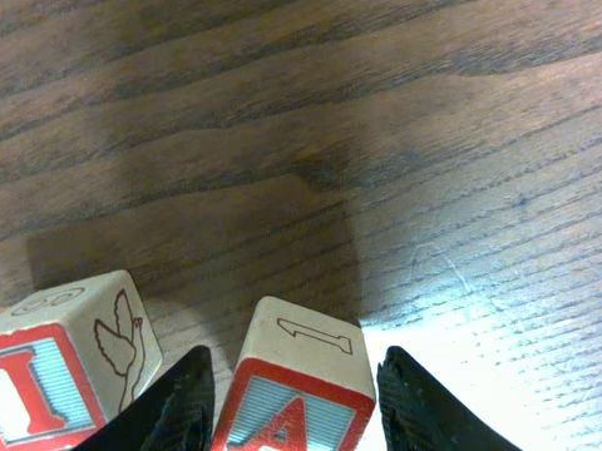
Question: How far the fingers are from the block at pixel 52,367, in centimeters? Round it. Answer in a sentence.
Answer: I'd put it at 5 cm.

